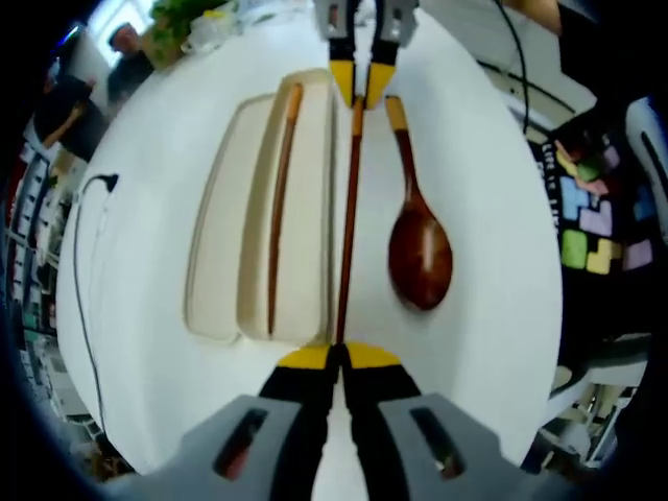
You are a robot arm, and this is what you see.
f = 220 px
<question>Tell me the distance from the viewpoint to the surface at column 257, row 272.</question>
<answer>Roughly 0.134 metres.</answer>
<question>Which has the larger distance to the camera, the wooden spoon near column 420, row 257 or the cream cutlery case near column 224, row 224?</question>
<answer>The cream cutlery case.</answer>
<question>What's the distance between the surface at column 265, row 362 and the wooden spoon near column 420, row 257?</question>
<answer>Roughly 0.116 metres.</answer>
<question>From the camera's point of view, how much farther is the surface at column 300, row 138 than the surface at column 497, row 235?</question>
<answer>Roughly 0.036 metres.</answer>
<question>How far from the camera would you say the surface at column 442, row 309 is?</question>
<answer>Roughly 0.121 metres.</answer>
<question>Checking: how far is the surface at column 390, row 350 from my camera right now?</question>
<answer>Roughly 0.118 metres.</answer>
